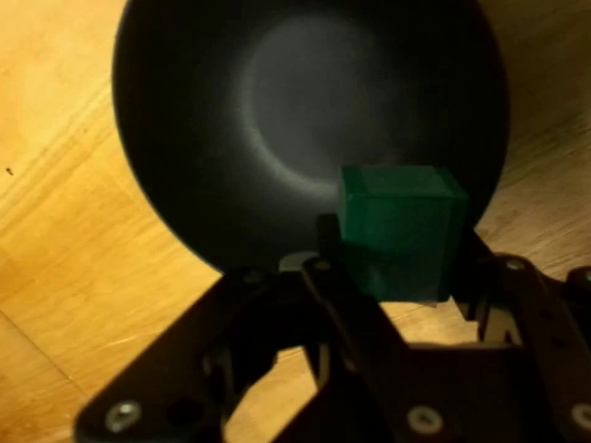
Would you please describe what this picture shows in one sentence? A black robotic gripper holds a green block over the edge of a round black bowl on a light wooden surface.
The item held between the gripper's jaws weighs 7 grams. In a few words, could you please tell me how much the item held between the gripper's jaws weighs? 7 grams
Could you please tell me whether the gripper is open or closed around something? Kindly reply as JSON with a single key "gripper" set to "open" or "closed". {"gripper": "closed"}
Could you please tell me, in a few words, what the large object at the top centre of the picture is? A round black bowl
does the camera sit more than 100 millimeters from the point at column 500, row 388 nope
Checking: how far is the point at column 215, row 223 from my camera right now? 259 millimeters, roughly.
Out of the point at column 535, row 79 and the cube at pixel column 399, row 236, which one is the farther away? The point at column 535, row 79 is the more distant one.
